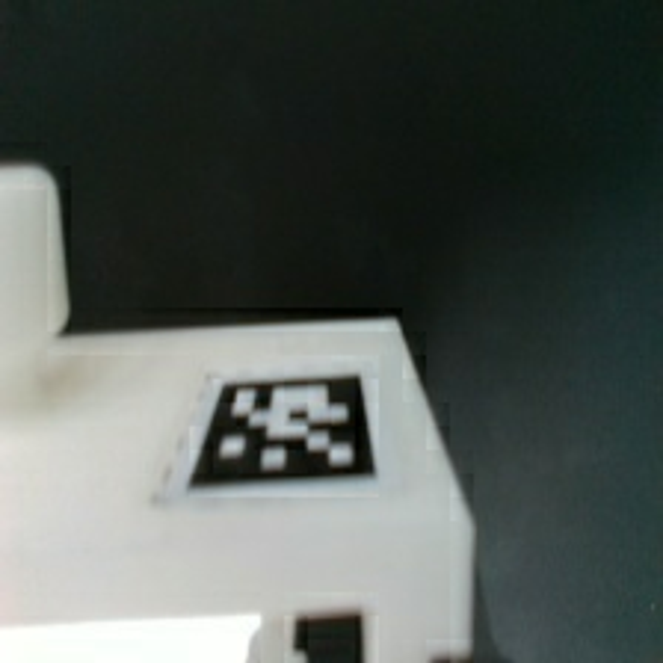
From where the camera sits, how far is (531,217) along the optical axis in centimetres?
9.9

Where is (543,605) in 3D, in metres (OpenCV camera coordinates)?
(0.050, 0.038, 0.114)

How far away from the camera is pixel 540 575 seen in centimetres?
11.3

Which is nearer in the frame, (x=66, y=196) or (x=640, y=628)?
(x=66, y=196)

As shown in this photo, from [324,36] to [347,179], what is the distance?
16mm

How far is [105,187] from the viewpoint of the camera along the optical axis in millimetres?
93

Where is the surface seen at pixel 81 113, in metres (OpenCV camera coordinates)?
(-0.049, -0.023, 0.091)

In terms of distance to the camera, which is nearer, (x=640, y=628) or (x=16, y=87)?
(x=16, y=87)

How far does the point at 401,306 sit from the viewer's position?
100 millimetres

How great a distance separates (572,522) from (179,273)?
3.74 inches

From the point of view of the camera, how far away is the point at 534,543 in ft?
0.36

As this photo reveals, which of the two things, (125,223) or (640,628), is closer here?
(125,223)

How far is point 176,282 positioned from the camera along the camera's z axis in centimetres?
9.7

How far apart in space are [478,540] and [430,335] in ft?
0.10

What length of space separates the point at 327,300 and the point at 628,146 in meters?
0.07

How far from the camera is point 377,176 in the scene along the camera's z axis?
0.10m

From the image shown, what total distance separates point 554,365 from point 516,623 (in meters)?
0.04

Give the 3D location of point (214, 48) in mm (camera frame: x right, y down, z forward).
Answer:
(-24, -30, 91)

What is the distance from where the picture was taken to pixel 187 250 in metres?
0.10

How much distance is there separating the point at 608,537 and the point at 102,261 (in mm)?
119

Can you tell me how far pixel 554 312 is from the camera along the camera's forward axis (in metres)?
0.10
